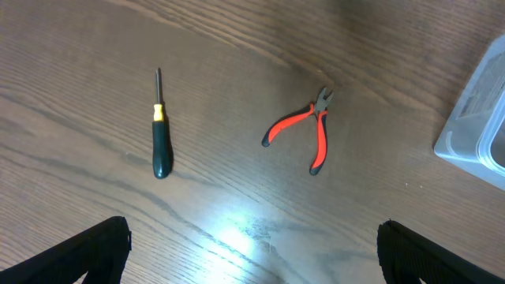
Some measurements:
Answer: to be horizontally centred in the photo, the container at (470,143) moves left.
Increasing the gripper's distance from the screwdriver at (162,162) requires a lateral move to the right.
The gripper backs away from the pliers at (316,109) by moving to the left.
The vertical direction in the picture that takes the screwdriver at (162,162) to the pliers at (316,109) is up.
